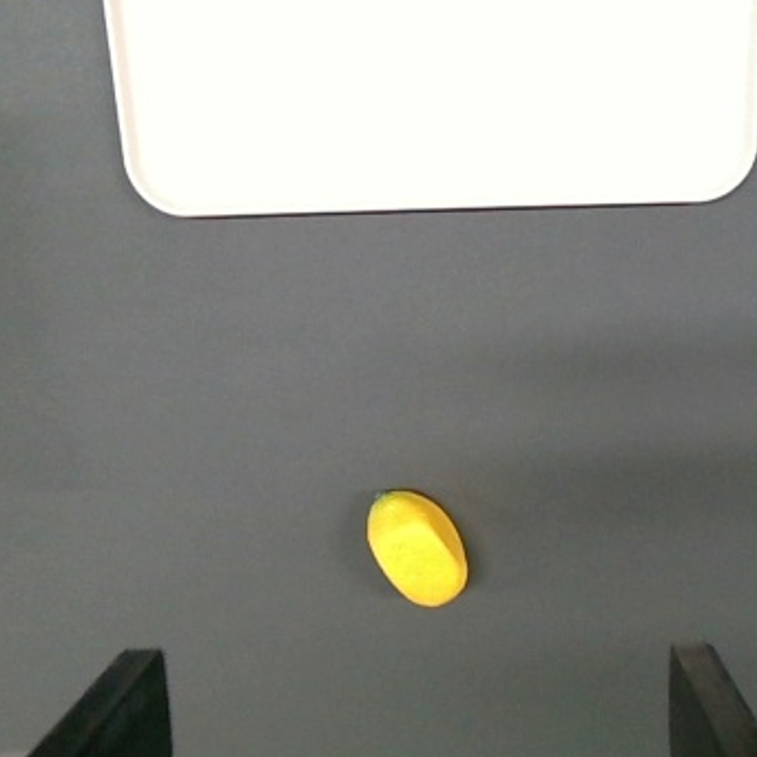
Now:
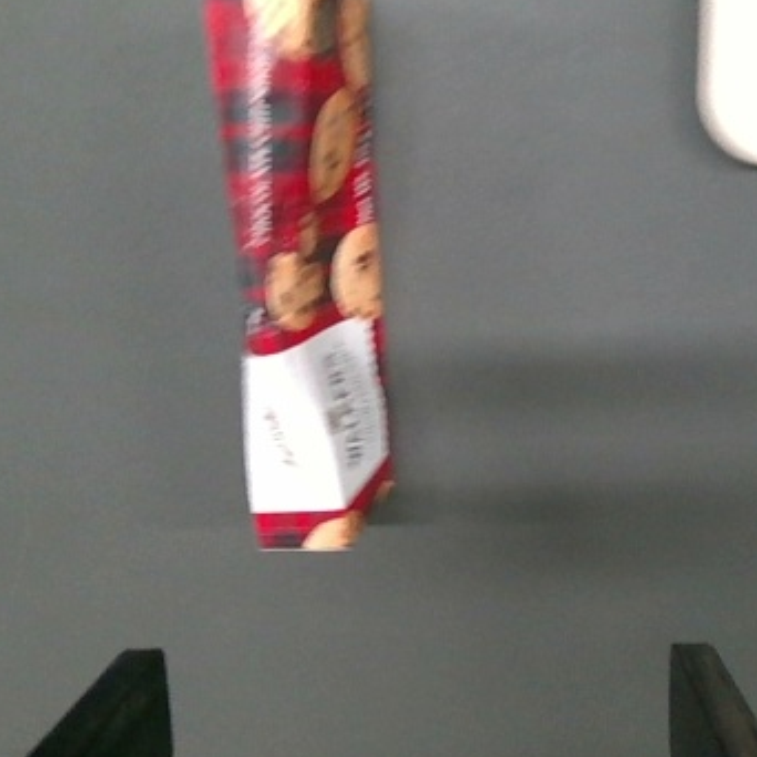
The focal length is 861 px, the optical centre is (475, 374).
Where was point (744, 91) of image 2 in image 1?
[165, 161]
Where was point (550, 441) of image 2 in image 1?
[63, 428]
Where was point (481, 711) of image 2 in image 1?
[43, 644]
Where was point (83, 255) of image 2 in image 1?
out of view
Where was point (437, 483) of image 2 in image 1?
out of view
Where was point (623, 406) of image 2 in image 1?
[114, 400]
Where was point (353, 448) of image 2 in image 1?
out of view
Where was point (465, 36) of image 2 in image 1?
out of view
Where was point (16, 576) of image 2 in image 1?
out of view
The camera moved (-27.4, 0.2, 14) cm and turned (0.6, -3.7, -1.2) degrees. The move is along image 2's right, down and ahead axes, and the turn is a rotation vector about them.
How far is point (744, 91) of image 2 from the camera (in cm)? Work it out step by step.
Match in image 1: (165, 161)
Lens distortion: small
Corrected for the turn = (165, 161) rotated by (-0.6, 3.7, 1.2) degrees = (231, 169)
Parallax in x = 231 - 744 = -513 px
Pixels from centre = 231 - 475 = -244 px
Depth = (focal length * move right - pixels from centre * move ahead) / parallax = (861 * (-27.4) - (-244) * 14) / (-513) = (-23591.4 - (-3416)) / (-513) = -20175.4 / (-513) = 39.3 cm
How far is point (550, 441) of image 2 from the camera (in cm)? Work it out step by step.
Match in image 1: (63, 428)
Lens distortion: small
Corrected for the turn = (63, 428) rotated by (-0.6, 3.7, 1.2) degrees = (128, 428)
Parallax in x = 128 - 550 = -422 px
Pixels from centre = 128 - 475 = -347 px
Depth = (focal length * move right - pixels from centre * move ahead) / parallax = (861 * (-27.4) - (-347) * 14) / (-422) = (-23591.4 - (-4858)) / (-422) = -18733.4 / (-422) = 44.4 cm
